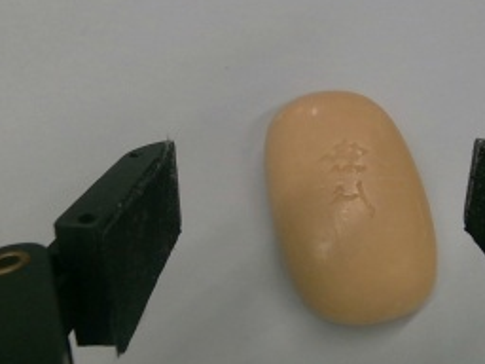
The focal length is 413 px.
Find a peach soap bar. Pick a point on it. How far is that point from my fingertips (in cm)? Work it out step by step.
Where the fingertips would meet: at (315, 169), depth ≈ 11.4 cm
Peach soap bar: at (351, 203), depth ≈ 14.1 cm
Ahead = object depth − fingertip depth = 14.1 − 11.4 = 2.7 cm
Right of the fingertips ≈ 1.5 cm
Down from the fingertips ≈ 1.3 cm
Distance = √(ahead² + right² + down²) = √(2.7² + 1.5² + 1.3²) = 3.4 cm
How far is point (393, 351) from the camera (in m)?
0.141
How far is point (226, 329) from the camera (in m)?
0.145
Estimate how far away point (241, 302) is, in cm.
14.9
